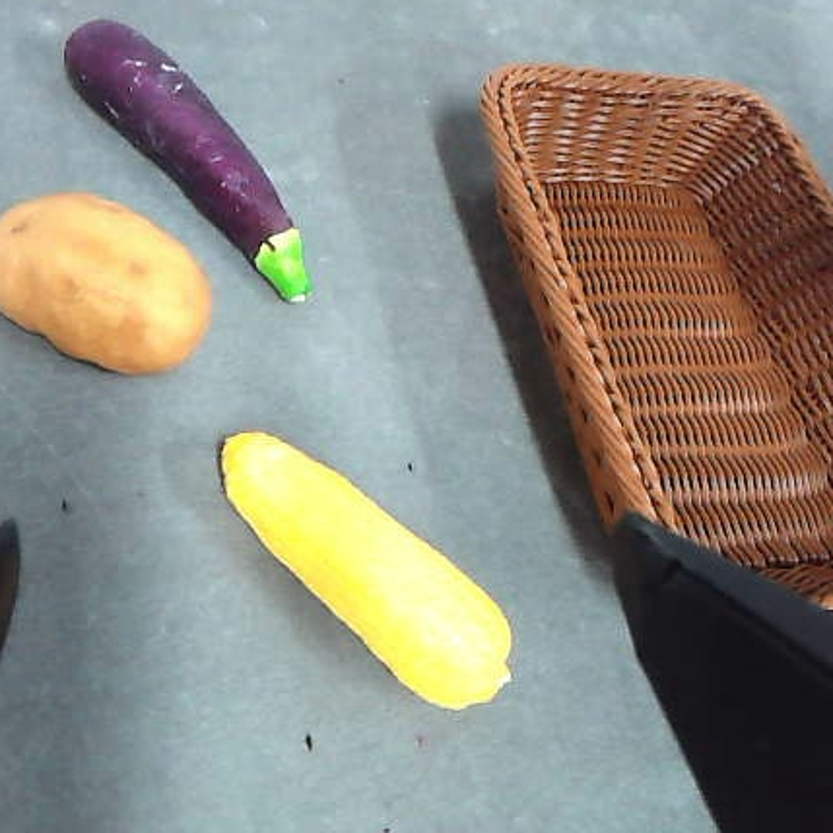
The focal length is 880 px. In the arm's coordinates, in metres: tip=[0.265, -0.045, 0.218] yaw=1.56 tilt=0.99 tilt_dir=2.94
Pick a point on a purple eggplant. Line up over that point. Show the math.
Purple eggplant: at (125, 76)
Spot straight below the gripper: (154, 788)
Offset right in the image ≈ -0.049 m
Offset up in the image ≈ 0.289 m
Image right, in the arm's axes = (cos(yaw), sin(yaw)) = (cos(1.56), sin(1.56)) = (0.011, 1.000)
Image up, in the arm's axes = (-sin(yaw), cos(yaw)) = (-1.000, 0.011)
Move = offset right × image right + offset up × image up = -0.049 × (0.011, 1.000) + 0.289 × (-1.000, 0.011) = (-0.290, -0.046) m
Goal = tip + move = (0.265, -0.045) + (-0.290, -0.046) = (-0.025, -0.091) m
Length of the move = √((-0.290)² + (-0.046)²) = 0.294 m
Lined up before the move (within 0.02 m)? 0.294 ≥ 0.02, so no
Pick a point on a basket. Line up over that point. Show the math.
Basket: at (742, 375)
Spot straight below the gripper: (154, 788)
Offset right in the image ≈ 0.283 m
Offset up in the image ≈ 0.205 m
Image right, in the arm's axes = (cos(yaw), sin(yaw)) = (cos(1.56), sin(1.56)) = (0.011, 1.000)
Image up, in the arm's axes = (-sin(yaw), cos(yaw)) = (-1.000, 0.011)
Move = offset right × image right + offset up × image up = 0.283 × (0.011, 1.000) + 0.205 × (-1.000, 0.011) = (-0.202, 0.285) m
Goal = tip + move = (0.265, -0.045) + (-0.202, 0.285) = (0.063, 0.240) m
Length of the move = √((-0.202)² + 0.285²) = 0.349 m
Lined up before the move (within 0.02 m)? 0.349 ≥ 0.02, so no
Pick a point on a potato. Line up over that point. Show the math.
Potato: at (82, 270)
Spot straight below the gripper: (154, 788)
Offset right in the image ≈ -0.051 m
Offset up in the image ≈ 0.163 m
Image right, in the arm's axes = (cos(yaw), sin(yaw)) = (cos(1.56), sin(1.56)) = (0.011, 1.000)
Image up, in the arm's axes = (-sin(yaw), cos(yaw)) = (-1.000, 0.011)
Move = offset right × image right + offset up × image up = -0.051 × (0.011, 1.000) + 0.163 × (-1.000, 0.011) = (-0.164, -0.049) m
Goal = tip + move = (0.265, -0.045) + (-0.164, -0.049) = (0.101, -0.094) m
Length of the move = √((-0.164)² + (-0.049)²) = 0.171 m
Lined up before the move (within 0.02 m)? 0.171 ≥ 0.02, so no
